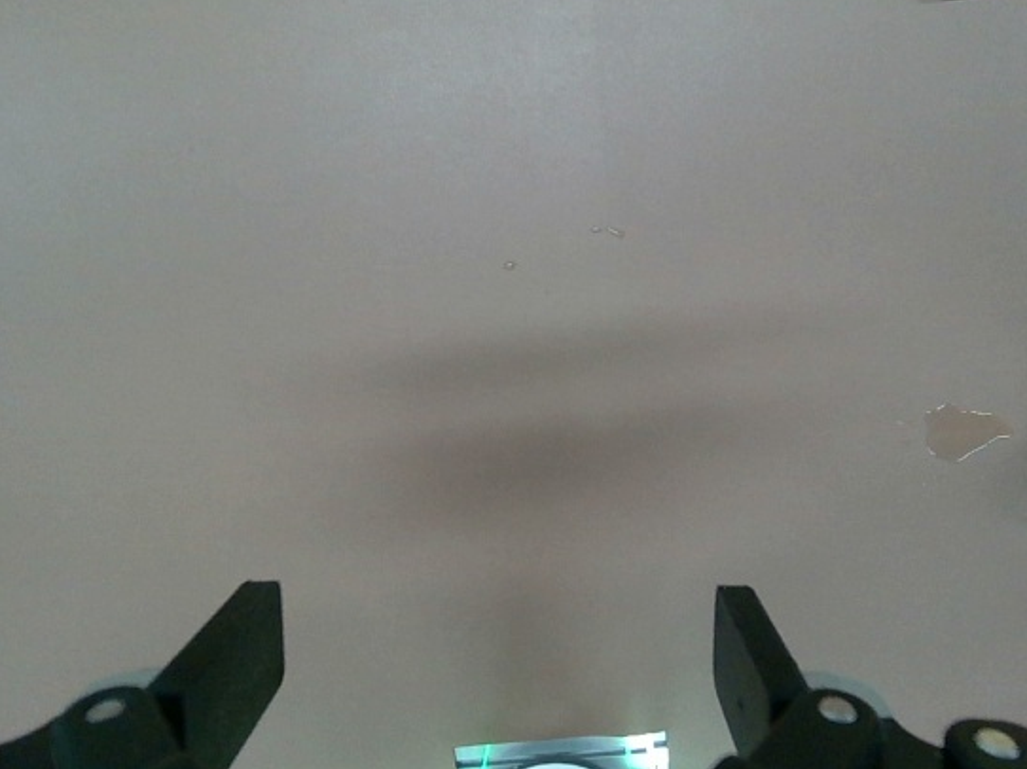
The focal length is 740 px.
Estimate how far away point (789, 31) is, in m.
0.54
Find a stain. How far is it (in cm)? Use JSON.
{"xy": [955, 434], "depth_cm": 60.3}
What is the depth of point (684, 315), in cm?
58.6
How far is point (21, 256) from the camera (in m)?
0.58
